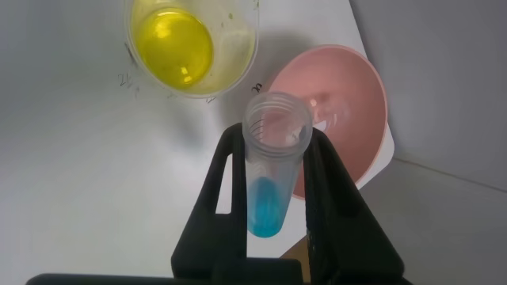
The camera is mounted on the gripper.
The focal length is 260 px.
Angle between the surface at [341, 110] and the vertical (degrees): 46
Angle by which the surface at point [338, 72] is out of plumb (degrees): 28
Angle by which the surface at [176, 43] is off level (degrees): 2
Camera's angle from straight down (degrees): 27
